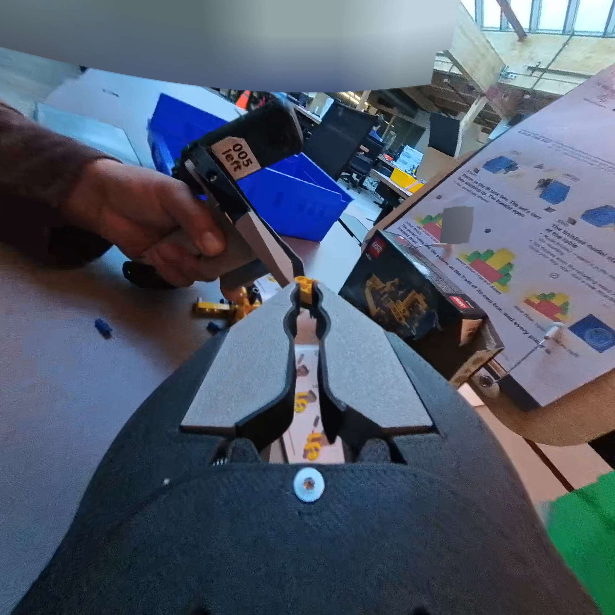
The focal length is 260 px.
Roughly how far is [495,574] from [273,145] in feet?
0.934

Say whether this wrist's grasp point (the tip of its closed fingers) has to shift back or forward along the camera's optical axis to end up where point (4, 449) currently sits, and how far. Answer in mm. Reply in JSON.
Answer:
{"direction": "back", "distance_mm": 21}

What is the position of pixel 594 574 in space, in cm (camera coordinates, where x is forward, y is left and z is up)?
(17.3, -19.2, -17.9)

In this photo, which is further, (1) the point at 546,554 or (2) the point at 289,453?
(2) the point at 289,453

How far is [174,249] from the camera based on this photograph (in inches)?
8.17

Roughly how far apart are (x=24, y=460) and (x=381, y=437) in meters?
0.182

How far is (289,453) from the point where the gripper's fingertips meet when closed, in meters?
0.128

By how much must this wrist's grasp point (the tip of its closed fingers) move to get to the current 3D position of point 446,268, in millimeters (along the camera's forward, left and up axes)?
(182, -181, 37)

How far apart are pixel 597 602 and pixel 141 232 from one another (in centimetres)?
39.7

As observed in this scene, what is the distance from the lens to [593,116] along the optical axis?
323mm

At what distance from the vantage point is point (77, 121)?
1.361 ft

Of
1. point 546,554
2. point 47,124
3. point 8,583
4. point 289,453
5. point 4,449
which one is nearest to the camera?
point 546,554

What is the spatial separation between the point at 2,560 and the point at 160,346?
0.126 metres

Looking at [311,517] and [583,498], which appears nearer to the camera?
[311,517]

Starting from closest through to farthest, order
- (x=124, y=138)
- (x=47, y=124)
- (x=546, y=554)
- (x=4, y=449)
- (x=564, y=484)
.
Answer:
(x=546, y=554), (x=4, y=449), (x=564, y=484), (x=47, y=124), (x=124, y=138)

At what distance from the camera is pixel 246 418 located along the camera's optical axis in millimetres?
65

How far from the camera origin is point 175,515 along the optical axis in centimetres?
4.5

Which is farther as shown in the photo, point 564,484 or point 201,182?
point 564,484

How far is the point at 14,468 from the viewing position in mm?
128

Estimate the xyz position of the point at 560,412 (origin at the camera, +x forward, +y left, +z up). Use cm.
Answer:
(23.9, -23.4, -9.7)

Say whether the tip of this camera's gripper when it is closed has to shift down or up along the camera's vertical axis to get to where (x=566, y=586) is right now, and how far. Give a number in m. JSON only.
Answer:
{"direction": "down", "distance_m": 0.059}

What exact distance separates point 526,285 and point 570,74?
693.3cm

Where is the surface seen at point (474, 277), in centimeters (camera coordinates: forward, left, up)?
(31.4, -20.3, 3.7)

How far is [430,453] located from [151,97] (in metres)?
1.104

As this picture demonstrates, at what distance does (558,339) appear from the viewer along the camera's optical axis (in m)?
0.256

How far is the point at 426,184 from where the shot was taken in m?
0.393

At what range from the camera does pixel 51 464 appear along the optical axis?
0.135m
